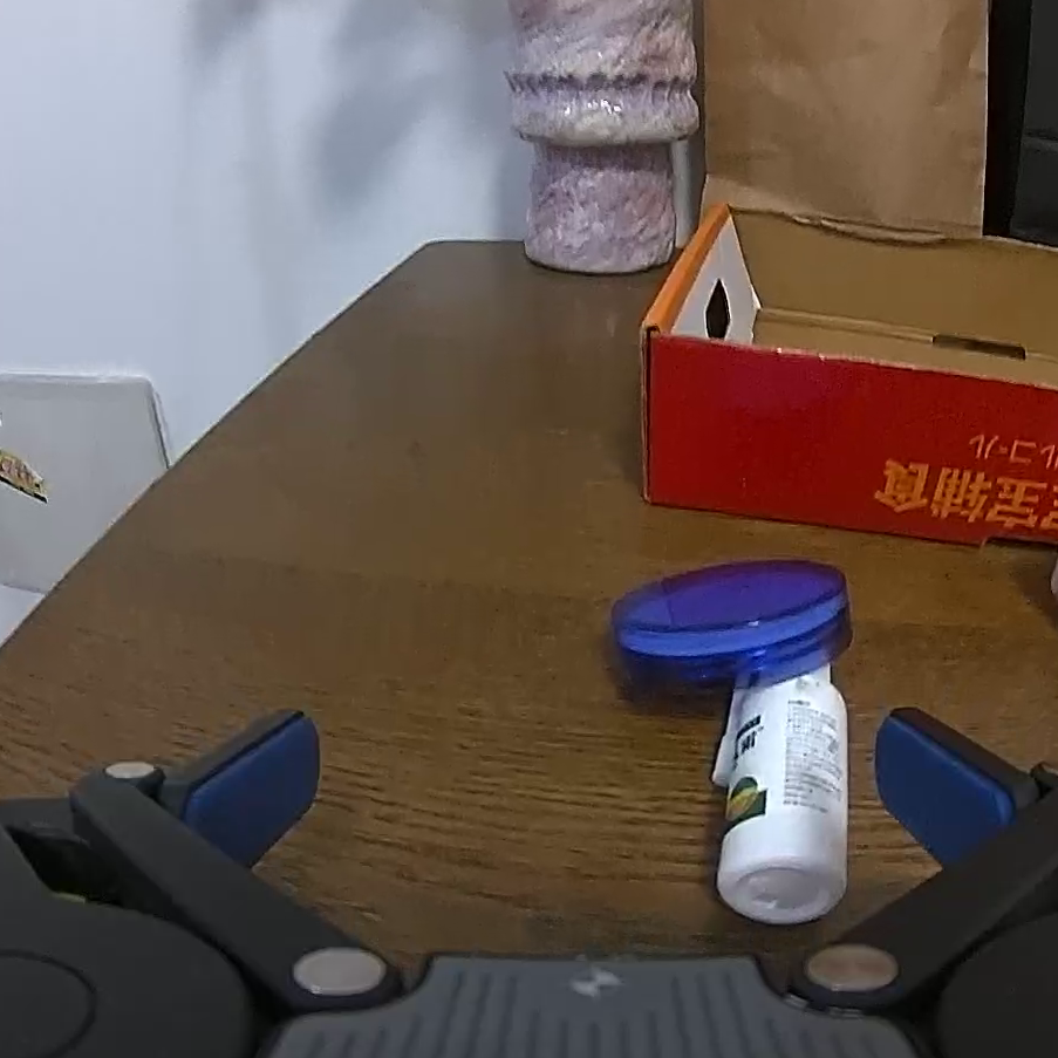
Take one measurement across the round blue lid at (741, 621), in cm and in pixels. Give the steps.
Actual size: about 6.3 cm
Opposite edges: (613, 631), (848, 614)
Apparent size = sqrt((848 - 613)^2 + (631 - 614)^2) = 236 px
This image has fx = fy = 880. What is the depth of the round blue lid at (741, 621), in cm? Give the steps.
Depth = focal length * actual size / apparent size = 880 * 6.3 / 236 = 23.5 cm
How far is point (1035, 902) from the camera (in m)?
0.070
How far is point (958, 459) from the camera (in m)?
0.290
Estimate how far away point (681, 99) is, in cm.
54.2
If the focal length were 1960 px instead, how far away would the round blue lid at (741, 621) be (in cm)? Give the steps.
Depth = focal length * actual size / apparent size = 1960 * 6.3 / 236 = 52.3 cm
